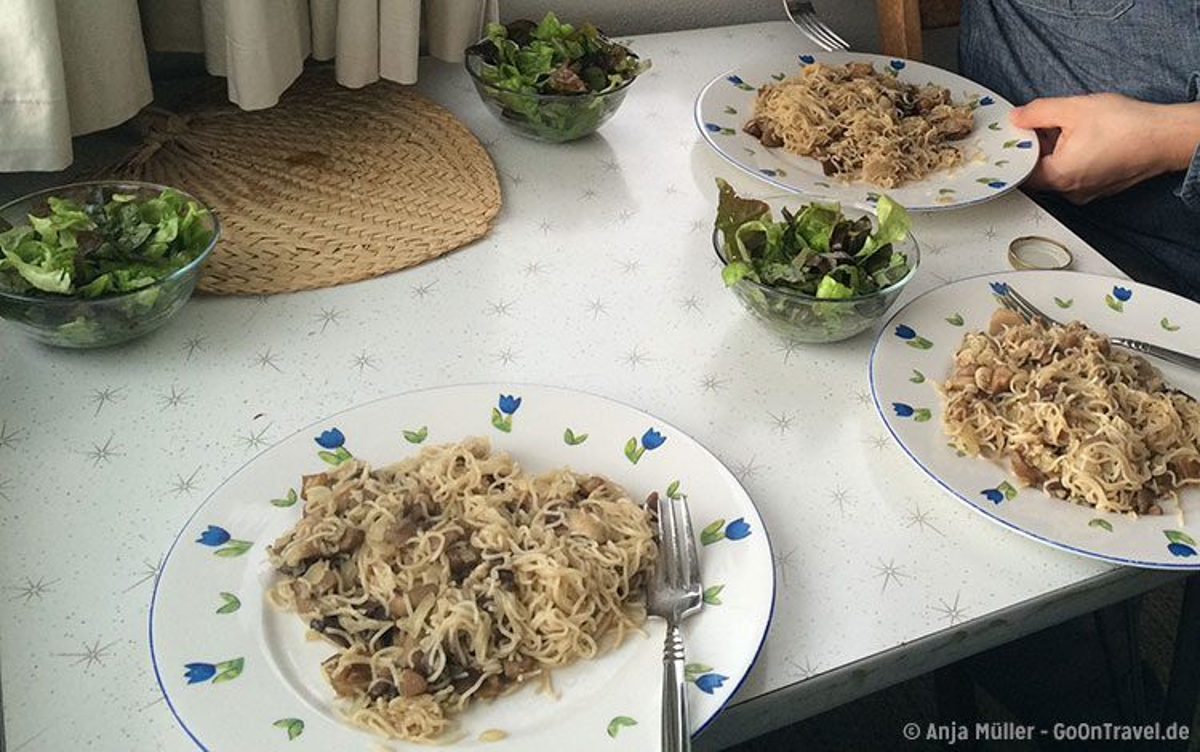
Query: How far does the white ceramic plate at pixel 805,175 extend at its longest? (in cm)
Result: It measures roughly 24.6 cm.
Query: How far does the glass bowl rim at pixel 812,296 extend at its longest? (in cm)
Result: It measures roughly 13.0 cm.
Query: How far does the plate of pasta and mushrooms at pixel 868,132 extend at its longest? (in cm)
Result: It measures roughly 24.7 cm.
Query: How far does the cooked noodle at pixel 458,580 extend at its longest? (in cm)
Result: It measures roughly 19.5 cm.
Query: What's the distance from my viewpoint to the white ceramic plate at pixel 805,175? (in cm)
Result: 112.6 cm from the camera.
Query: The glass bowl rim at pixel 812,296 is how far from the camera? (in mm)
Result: About 953 mm.
